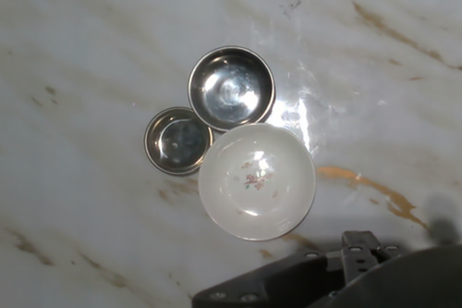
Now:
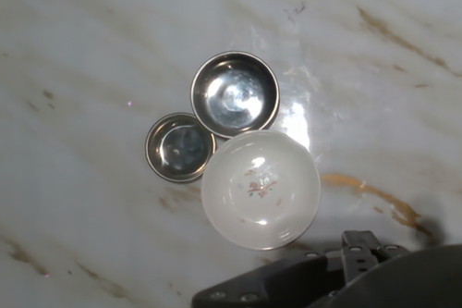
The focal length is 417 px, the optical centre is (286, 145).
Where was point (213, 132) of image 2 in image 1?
[210, 126]
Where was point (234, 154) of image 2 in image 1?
[230, 147]
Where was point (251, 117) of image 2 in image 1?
[248, 110]
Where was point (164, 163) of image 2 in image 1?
[163, 156]
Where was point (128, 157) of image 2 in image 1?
[129, 151]
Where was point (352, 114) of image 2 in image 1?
[347, 107]
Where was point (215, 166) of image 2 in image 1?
[212, 159]
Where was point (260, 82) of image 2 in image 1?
[256, 77]
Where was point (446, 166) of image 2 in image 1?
[441, 158]
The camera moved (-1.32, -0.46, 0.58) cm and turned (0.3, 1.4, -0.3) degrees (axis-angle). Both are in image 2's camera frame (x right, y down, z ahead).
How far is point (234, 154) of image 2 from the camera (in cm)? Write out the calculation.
In image 1: (230, 147)
Lens distortion: small
With the camera's turn undone = (230, 147) rotated by (-0.3, -1.4, 0.3) degrees = (220, 149)
Disparity in x = 220 − 234 = -14 px
Pixels from centre = 220 − 286 = -66 px
Depth = (focal length × move right − pixels from centre × move ahead) / disparity = (417 × (-1.32) − (-66) × 0.58) / (-14) = (-550.44 − (-38.28)) / (-14) = -512.16 / (-14) = 36.6 cm
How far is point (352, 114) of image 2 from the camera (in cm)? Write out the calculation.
In image 1: (347, 107)
Lens distortion: small
With the camera's turn undone = (347, 107) rotated by (-0.3, -1.4, 0.3) degrees = (337, 110)
Disparity in x = 337 − 352 = -15 px
Pixels from centre = 337 − 286 = 51 px
Depth = (focal length × move right − pixels from centre × move ahead) / disparity = (417 × (-1.32) − 51 × 0.58) / (-15) = (-550.44 − 29.58) / (-15) = -580.02 / (-15) = 38.7 cm
